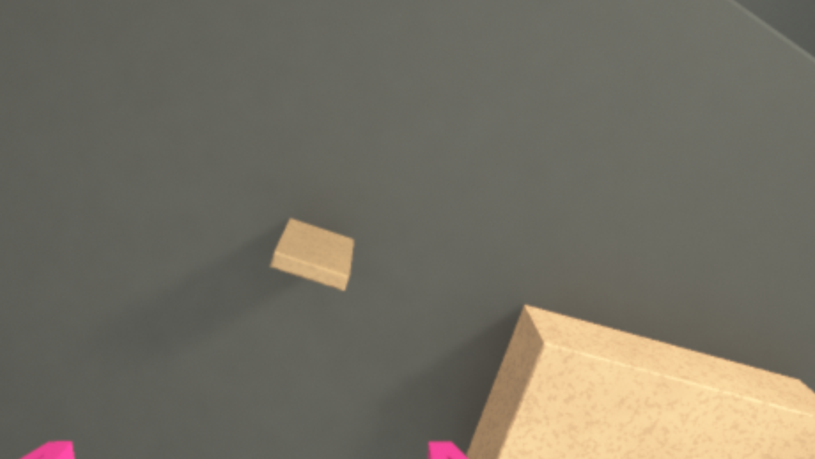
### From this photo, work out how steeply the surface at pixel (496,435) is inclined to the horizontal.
89°

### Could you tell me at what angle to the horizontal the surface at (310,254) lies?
89°

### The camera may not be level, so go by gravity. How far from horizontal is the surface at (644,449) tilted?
0°

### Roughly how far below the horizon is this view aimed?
75°

